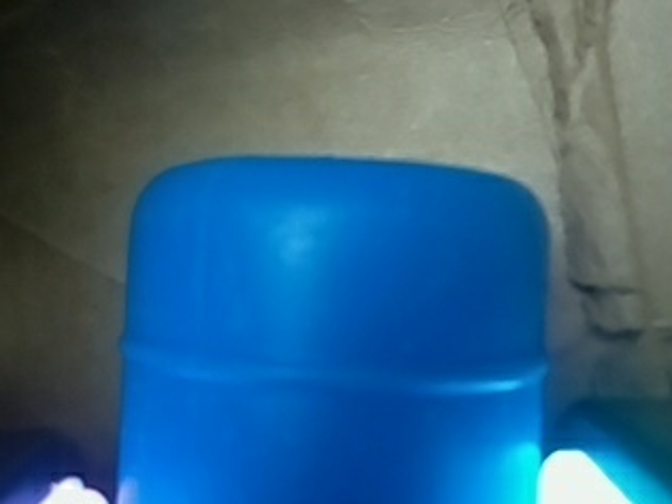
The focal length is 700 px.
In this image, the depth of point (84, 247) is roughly 8.1 centimetres.
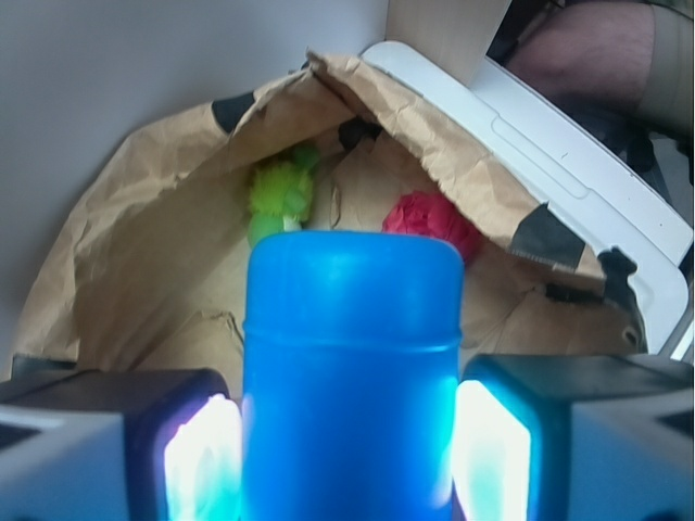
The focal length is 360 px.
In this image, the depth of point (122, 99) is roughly 14.8 centimetres.
